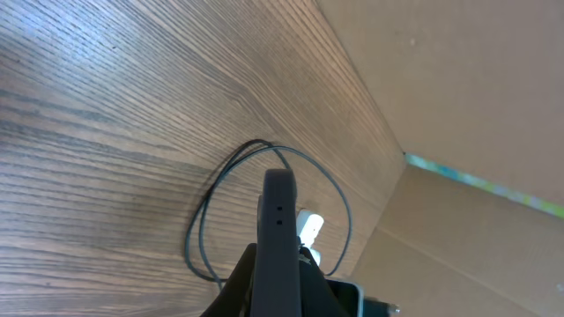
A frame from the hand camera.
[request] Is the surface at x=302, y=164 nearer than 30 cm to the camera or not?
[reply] no
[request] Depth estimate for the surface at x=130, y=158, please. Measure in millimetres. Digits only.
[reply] 275
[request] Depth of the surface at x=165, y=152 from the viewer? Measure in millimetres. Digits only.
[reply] 298
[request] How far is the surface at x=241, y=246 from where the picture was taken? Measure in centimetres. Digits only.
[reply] 43.3
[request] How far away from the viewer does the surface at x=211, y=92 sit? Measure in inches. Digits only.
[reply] 12.3
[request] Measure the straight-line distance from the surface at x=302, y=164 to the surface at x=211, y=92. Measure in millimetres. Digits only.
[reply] 213
